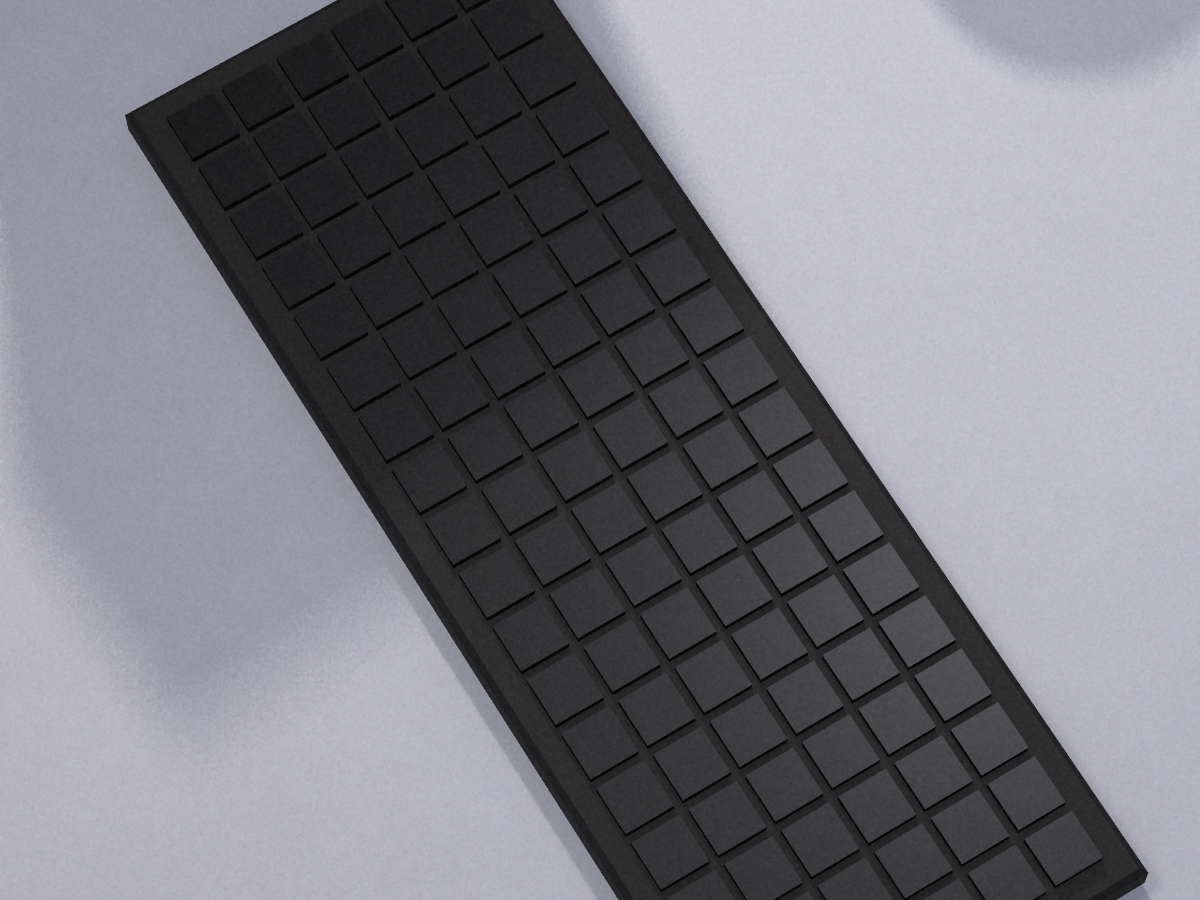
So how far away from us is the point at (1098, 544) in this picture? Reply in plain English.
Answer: Roughly 4.5 ft.
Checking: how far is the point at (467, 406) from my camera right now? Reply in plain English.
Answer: Its depth is about 4.5 ft.
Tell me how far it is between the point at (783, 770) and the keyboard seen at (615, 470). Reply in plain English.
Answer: Approximately 0.3 ft.
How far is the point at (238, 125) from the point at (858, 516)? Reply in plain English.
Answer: Just about 0.7 ft.
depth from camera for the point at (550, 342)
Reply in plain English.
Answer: That's 4.5 ft.
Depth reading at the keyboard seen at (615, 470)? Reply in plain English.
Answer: Approximately 4.5 ft.
